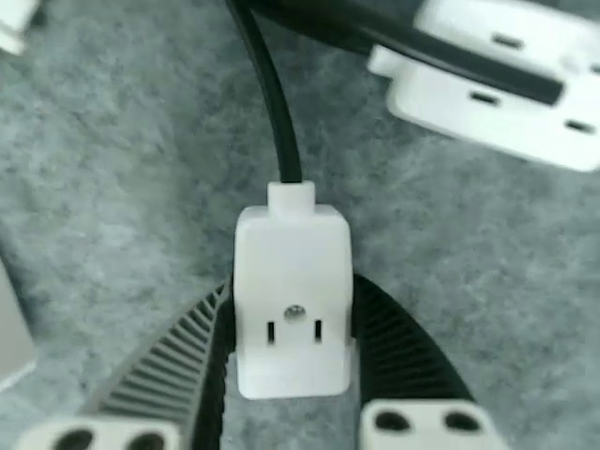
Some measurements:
<question>Would a 4 cm slot accommodate the white outlet socket at 292,300 widthwise? (yes/no)</question>
<answer>Yes.</answer>
<question>From the image, estimate how long the white outlet socket at 292,300 really is. I need it in cm. Round it.</question>
<answer>From one end to the other, the white outlet socket at 292,300 is roughly 5 cm.</answer>
<question>The white outlet socket at 292,300 — depth (cm)? Round it.</question>
<answer>Along the camera's viewing axis, the white outlet socket at 292,300 is 10 cm out.</answer>
